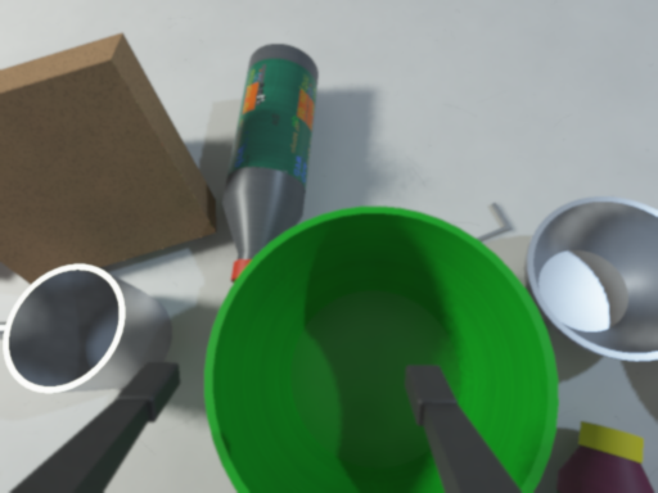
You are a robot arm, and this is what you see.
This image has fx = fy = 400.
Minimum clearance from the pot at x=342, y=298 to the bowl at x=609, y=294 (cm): 3.3
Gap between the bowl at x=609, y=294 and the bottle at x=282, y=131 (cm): 15.4
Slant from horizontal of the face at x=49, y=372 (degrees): 89
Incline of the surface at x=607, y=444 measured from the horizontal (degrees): 32
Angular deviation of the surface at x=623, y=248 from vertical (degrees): 31
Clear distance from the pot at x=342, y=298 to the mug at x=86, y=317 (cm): 7.3
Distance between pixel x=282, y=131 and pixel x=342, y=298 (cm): 12.9
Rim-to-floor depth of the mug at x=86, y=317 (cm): 6.5
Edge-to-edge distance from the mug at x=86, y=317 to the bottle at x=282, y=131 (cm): 5.8
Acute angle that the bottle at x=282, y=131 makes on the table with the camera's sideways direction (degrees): 85
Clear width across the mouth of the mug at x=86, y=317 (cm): 7.2
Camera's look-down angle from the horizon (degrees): 69
